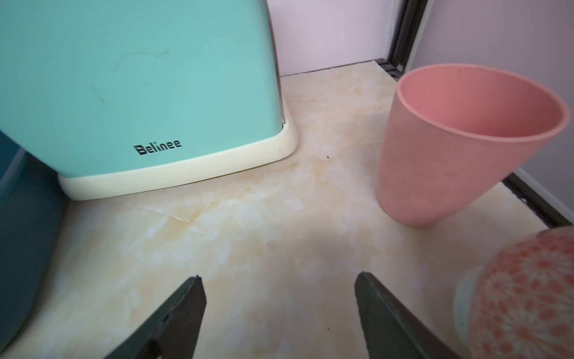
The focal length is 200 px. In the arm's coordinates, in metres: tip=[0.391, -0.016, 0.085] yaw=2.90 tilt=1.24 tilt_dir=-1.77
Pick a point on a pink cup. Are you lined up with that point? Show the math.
Pink cup: at (450, 156)
Going straight down, the gripper lands at: (292, 323)
Gap right in the picture ≈ 0.101 m
Gap up in the picture ≈ 0.059 m
Picture right, in the arm's axes = (cos(yaw), sin(yaw)) = (cos(2.90), sin(2.90)) = (-0.971, 0.239)
Picture up, in the arm's axes = (-sin(yaw), cos(yaw)) = (-0.239, -0.971)
Move = gap right × picture right + gap up × picture up = 0.101 × (-0.971, 0.239) + 0.059 × (-0.239, -0.971) = (-0.112, -0.033) m
Target = tip + move = (0.391, -0.016) + (-0.112, -0.033) = (0.279, -0.049) m
Length of the move = √((-0.112)² + (-0.033)²) = 0.117 m
Lined up (within 0.02 m)? 0.117 ≥ 0.02, so no
